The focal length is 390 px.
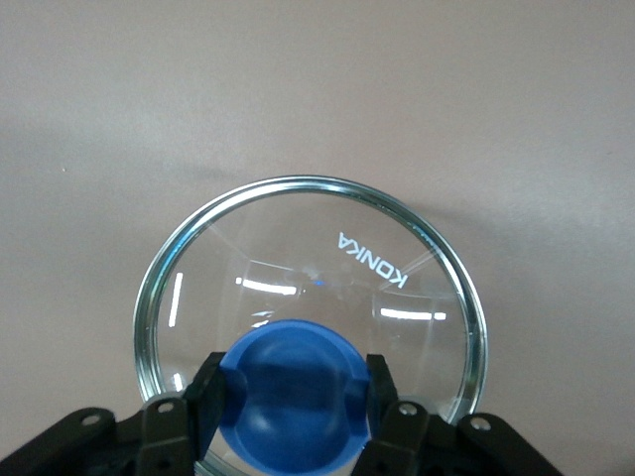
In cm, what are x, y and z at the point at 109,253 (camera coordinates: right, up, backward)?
(-18.5, -1.0, -33.6)

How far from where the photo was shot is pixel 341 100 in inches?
12.38

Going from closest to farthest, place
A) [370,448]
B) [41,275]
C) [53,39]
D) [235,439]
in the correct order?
[370,448], [235,439], [53,39], [41,275]

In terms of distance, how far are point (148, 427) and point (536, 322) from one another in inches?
13.29

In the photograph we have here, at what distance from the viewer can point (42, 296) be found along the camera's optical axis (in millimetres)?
343

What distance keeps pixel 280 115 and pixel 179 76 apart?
0.088 metres

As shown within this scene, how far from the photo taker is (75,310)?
1.130ft

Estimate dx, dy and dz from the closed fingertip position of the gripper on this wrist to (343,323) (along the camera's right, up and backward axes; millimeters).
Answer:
(30, -7, -162)

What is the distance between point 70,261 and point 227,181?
15.8cm

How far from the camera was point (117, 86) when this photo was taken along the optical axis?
315 millimetres

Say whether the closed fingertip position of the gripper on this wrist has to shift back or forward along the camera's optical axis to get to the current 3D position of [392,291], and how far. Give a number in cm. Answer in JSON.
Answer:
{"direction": "forward", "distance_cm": 15.4}

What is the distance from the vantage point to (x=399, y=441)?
0.311 feet

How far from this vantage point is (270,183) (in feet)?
0.611

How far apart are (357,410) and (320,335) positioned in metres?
0.030

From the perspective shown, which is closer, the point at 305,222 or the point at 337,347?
the point at 337,347

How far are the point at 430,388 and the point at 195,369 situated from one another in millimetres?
203

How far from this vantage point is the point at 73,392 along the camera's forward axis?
356 millimetres

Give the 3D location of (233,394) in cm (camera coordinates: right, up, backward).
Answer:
(-3.2, -5.6, -14.2)

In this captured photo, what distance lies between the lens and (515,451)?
9.5 centimetres

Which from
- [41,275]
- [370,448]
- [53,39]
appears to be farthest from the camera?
[41,275]

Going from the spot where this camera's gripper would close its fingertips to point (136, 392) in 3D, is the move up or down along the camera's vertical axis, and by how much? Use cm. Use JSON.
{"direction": "down", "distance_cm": 7.8}

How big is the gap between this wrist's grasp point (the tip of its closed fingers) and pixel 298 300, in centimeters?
15.9

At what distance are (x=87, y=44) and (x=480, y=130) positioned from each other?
329 millimetres

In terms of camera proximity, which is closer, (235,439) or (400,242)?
(235,439)

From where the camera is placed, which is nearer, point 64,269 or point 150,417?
point 150,417

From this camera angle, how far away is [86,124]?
320 mm

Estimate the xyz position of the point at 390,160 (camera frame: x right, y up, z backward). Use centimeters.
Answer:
(5.8, 6.9, -32.1)
